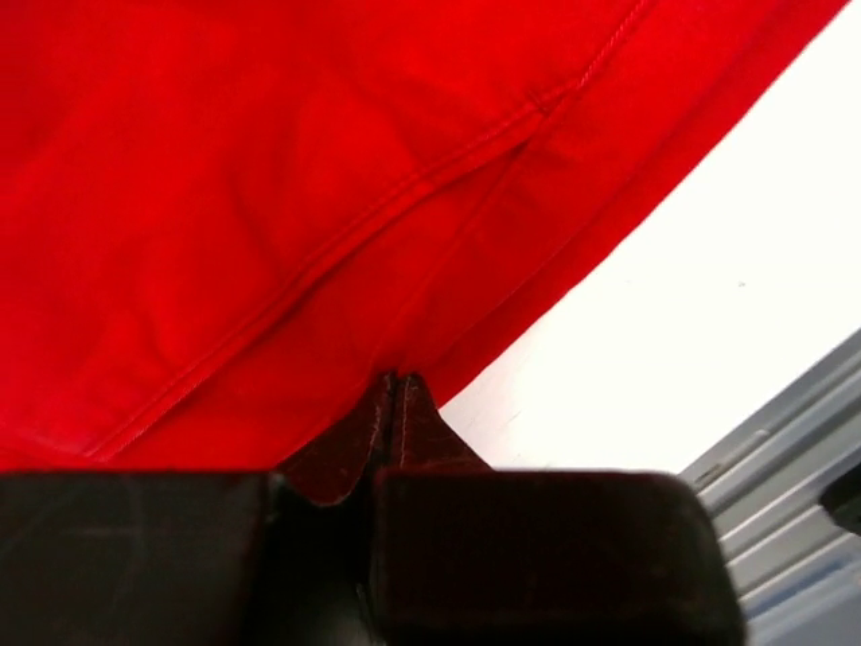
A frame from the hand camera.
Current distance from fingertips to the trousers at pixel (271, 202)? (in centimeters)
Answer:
6.1
